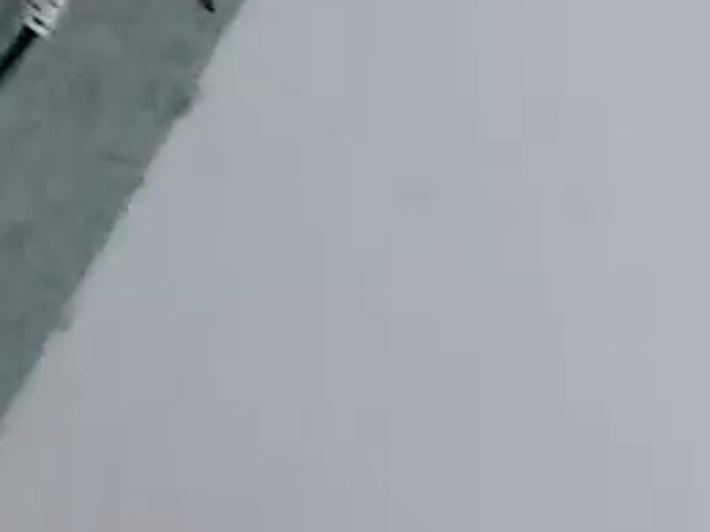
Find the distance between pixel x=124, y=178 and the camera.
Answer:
About 573 millimeters.
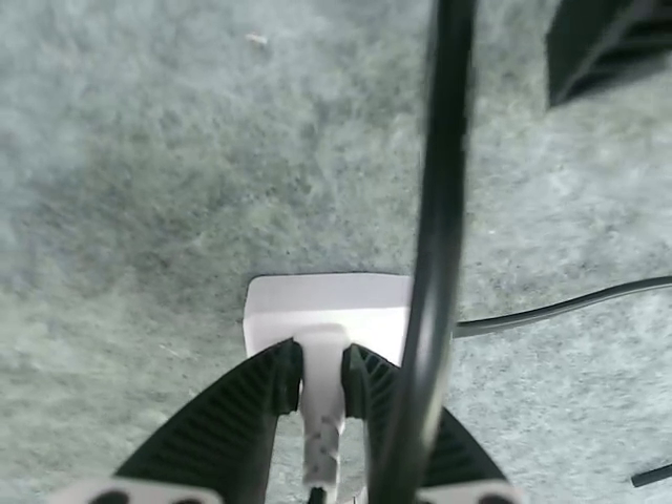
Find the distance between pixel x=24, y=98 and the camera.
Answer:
About 89 millimeters.
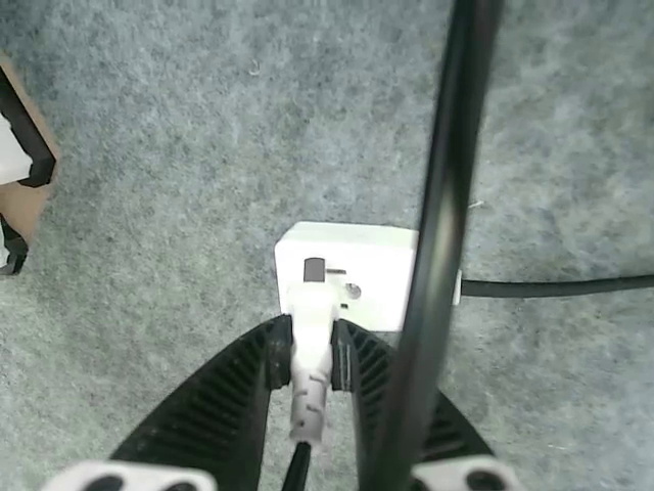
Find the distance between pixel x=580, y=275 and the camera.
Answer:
About 139 millimeters.
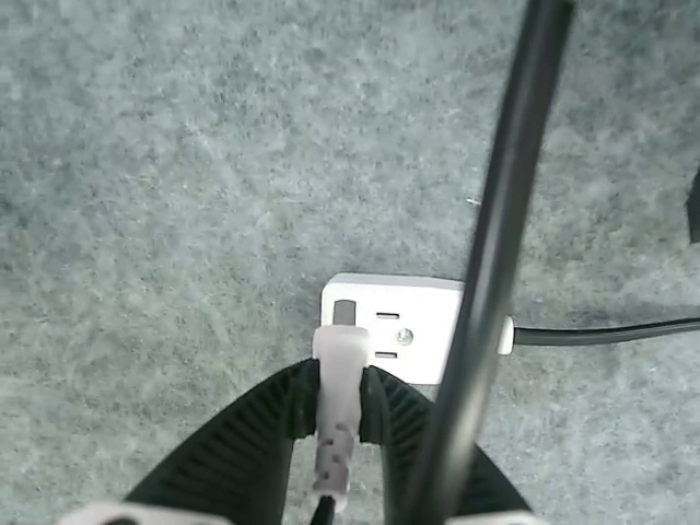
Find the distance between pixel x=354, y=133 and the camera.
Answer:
About 150 millimeters.
